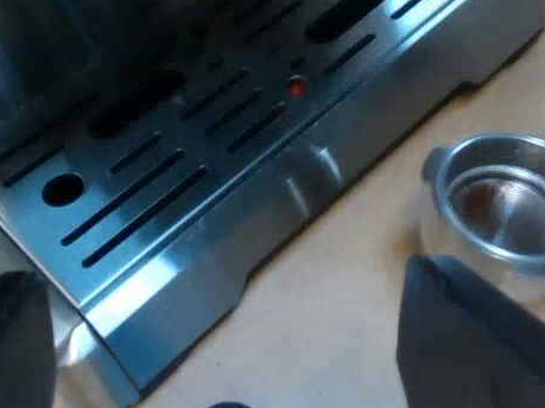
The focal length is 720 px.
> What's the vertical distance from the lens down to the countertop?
About 29.1 centimeters
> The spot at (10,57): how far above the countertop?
About 8.6 centimeters
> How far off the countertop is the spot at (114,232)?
About 5.7 centimeters
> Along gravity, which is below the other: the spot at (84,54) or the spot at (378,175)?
The spot at (378,175)
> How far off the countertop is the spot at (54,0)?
About 9.9 centimeters
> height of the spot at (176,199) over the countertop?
About 5.7 centimeters
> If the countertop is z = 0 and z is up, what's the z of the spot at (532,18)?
About 2.8 centimeters
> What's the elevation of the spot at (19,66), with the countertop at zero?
About 7.9 centimeters
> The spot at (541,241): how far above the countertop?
About 4.9 centimeters
